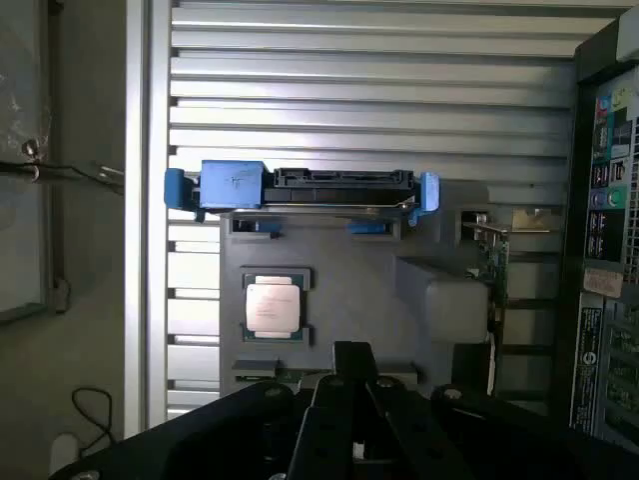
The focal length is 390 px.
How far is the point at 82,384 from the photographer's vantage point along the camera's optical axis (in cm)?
121.2

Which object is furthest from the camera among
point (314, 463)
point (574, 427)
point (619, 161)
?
point (574, 427)

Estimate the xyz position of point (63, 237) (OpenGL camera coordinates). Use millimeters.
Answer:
(-777, 22, -1185)

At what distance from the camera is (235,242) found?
1.059ft

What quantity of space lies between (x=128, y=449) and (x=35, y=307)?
122.9 cm

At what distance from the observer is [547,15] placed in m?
0.315

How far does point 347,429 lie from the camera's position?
0.084m

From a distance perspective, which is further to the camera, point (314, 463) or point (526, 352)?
point (526, 352)

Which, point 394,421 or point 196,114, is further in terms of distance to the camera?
point 196,114

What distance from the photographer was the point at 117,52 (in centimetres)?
115.3

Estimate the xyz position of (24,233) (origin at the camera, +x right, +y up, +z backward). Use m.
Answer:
(-0.804, 0.031, -1.062)

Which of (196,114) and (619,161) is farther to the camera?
(196,114)

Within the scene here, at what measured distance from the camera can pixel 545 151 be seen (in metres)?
0.322

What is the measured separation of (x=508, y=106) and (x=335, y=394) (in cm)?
30.7

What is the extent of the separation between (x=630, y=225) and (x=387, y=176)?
0.652ft

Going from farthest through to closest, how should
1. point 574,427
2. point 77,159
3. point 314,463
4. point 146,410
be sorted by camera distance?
point 77,159, point 146,410, point 574,427, point 314,463

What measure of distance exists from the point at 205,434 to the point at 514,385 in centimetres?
32.2

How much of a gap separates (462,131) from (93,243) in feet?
3.864

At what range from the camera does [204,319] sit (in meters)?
0.335

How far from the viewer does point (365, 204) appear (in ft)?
0.559

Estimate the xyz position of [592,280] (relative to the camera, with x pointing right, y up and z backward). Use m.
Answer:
(0.206, -0.027, -0.292)

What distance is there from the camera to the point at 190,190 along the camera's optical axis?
176 millimetres

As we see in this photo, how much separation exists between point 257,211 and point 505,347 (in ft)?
0.862
